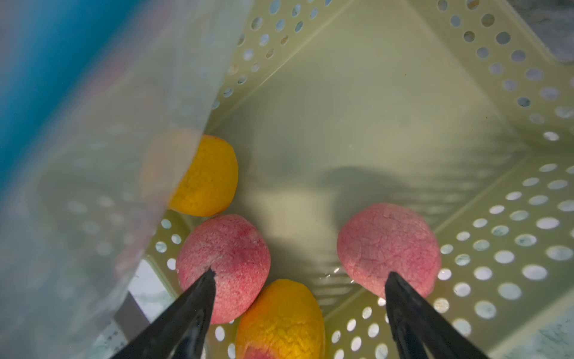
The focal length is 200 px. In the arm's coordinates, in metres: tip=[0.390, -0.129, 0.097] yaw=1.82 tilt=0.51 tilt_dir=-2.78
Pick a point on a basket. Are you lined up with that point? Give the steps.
Basket: pixel (357, 93)
Going straight down, the gripper lands at: (302, 233)
Offset right in the picture ≈ 0.049 m
Offset up in the picture ≈ 0.115 m
Picture right, in the arm's axes = (cos(yaw), sin(yaw)) = (cos(1.82), sin(1.82)) = (-0.247, 0.969)
Picture up, in the arm's axes = (-sin(yaw), cos(yaw)) = (-0.969, -0.247)
Move = offset right · picture right + offset up · picture up = 0.049 · (-0.247, 0.969) + 0.115 · (-0.969, -0.247) = (-0.124, 0.019) m
Target = tip + move = (0.390, -0.129) + (-0.124, 0.019) = (0.266, -0.110) m
Distance to move = √((-0.124)² + 0.019²) = 0.125 m
Lined up (within 0.02 m)? 0.125 ≥ 0.02, so no
